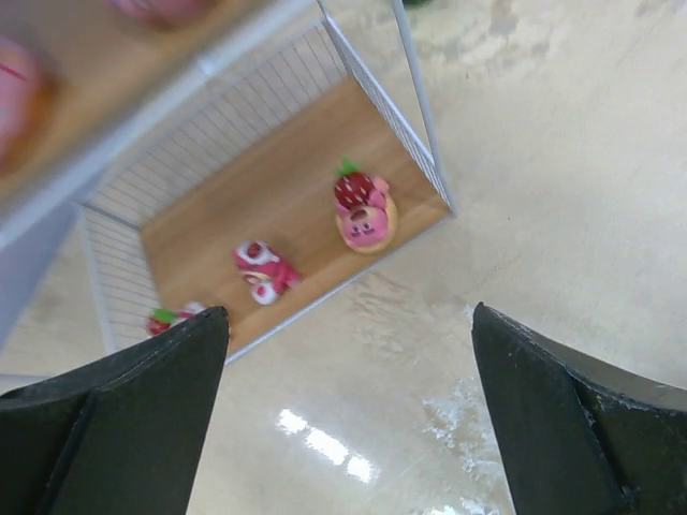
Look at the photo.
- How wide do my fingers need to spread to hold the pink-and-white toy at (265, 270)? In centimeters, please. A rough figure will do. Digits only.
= 3
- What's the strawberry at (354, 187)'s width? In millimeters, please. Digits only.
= 28
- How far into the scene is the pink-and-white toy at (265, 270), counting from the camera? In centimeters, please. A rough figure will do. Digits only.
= 35
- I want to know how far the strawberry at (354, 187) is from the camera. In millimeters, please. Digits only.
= 333
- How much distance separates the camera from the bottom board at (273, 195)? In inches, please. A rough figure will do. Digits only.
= 17
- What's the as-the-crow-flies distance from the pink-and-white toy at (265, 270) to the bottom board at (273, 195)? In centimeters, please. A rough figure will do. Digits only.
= 11
